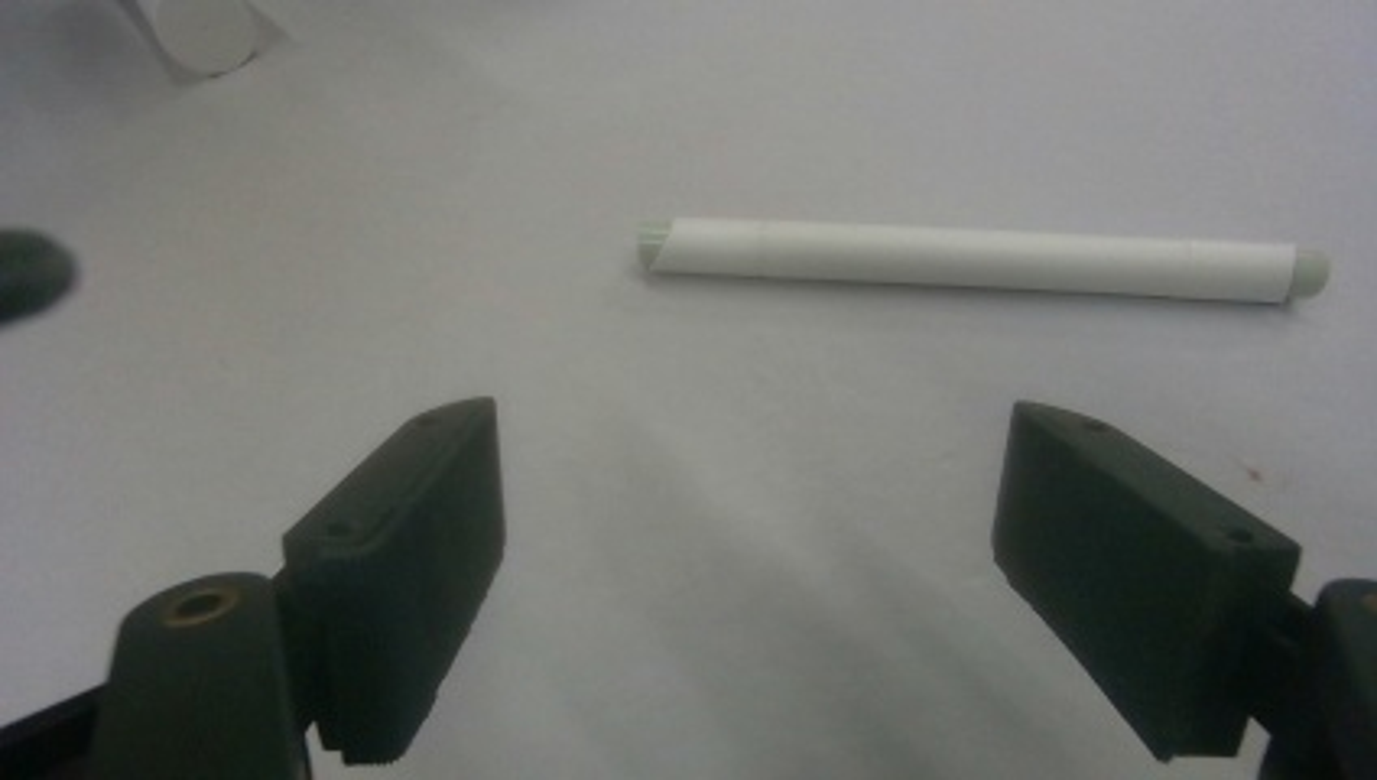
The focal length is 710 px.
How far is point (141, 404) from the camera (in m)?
0.158
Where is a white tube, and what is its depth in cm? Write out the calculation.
Location: (777, 251)
Opposite edges: (640, 242), (1325, 275)
Apparent size = sqrt((1325 - 640)^2 + (275 - 242)^2) = 686 px
Real size: about 14.6 cm
Depth = focal length * real size / apparent size = 710 * 14.6 / 686 = 15.1 cm
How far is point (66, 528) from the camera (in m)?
0.143
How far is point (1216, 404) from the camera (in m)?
0.141
